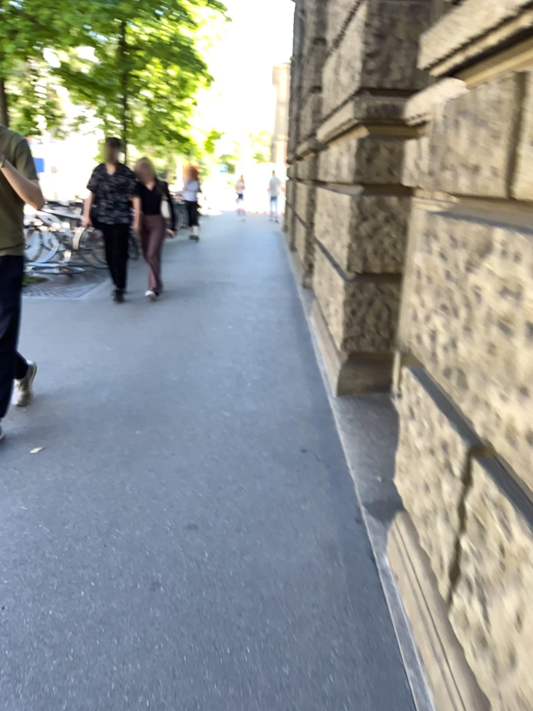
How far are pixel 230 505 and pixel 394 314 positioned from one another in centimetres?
167

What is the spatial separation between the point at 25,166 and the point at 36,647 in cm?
224

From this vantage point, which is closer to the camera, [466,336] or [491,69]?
[466,336]

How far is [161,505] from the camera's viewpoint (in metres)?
2.57

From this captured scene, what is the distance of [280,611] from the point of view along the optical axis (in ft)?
6.42

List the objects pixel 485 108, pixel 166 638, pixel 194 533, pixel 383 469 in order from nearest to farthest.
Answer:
pixel 485 108 → pixel 166 638 → pixel 194 533 → pixel 383 469

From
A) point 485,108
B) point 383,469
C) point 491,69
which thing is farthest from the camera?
point 383,469

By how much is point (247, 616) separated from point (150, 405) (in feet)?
6.35

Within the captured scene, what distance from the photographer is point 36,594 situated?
2025mm

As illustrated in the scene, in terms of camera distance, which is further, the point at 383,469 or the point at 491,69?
the point at 383,469

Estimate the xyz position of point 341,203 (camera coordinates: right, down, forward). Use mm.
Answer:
(554, -1130, 4477)

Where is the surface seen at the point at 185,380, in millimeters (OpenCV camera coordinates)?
(-564, 187, 4121)

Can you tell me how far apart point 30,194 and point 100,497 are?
1.51 metres

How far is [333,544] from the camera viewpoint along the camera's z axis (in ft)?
7.59

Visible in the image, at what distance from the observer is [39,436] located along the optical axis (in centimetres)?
323

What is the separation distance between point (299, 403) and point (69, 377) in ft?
5.34

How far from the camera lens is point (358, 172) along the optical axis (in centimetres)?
352

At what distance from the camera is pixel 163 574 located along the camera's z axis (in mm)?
2125

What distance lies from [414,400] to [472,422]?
49 cm

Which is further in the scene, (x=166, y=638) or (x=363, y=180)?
(x=363, y=180)

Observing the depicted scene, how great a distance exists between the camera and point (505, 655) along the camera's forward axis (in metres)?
1.16

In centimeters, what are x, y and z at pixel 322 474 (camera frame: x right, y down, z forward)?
(26, 58, 285)

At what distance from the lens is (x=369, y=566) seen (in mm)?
2184
